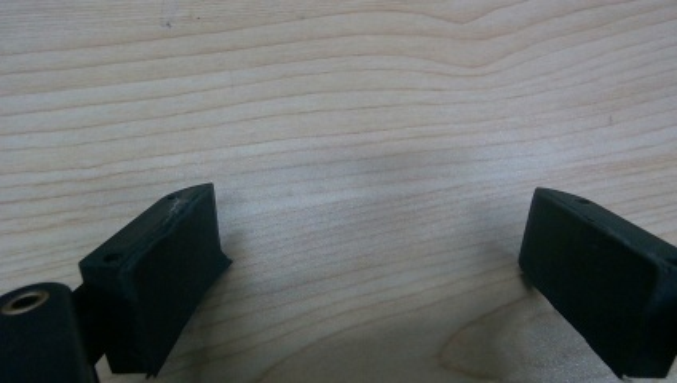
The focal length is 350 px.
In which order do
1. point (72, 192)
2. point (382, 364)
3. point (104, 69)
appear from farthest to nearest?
point (104, 69) > point (72, 192) > point (382, 364)

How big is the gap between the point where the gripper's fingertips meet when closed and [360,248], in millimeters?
16

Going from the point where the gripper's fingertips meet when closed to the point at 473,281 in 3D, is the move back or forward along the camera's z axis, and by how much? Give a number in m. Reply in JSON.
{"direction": "back", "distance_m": 0.018}

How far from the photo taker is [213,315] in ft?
0.302

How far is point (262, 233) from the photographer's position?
10.2cm

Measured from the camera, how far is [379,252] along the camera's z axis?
0.100m

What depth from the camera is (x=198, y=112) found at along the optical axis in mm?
121

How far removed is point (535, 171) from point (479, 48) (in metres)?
0.056

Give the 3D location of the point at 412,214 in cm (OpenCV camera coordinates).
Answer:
(2.2, 0.7, 10.5)

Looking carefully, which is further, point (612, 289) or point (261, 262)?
point (261, 262)

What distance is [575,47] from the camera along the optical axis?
136mm

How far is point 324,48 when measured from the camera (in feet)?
0.443

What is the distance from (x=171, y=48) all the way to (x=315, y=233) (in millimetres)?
96

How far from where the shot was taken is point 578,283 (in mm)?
68

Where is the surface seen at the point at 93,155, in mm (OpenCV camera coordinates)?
(-81, -12, 114)

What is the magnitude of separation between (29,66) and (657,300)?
0.196 m

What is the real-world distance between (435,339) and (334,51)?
10.6cm

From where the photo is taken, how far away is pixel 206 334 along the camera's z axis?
0.295 ft

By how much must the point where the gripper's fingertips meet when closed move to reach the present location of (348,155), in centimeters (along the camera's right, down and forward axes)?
(-0.6, -1.9, 0.0)

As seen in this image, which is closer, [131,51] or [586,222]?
[586,222]

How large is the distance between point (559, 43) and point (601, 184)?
2.49 inches

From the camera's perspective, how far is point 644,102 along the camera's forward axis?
0.124m

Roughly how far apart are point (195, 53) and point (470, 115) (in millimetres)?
106

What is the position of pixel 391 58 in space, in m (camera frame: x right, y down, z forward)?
(0.021, -0.051, 0.133)

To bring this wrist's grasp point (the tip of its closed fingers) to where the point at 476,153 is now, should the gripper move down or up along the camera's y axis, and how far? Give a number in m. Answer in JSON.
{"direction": "up", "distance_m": 0.020}

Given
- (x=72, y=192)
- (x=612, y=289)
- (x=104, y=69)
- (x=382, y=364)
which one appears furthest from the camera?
(x=104, y=69)

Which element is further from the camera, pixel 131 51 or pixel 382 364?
pixel 131 51
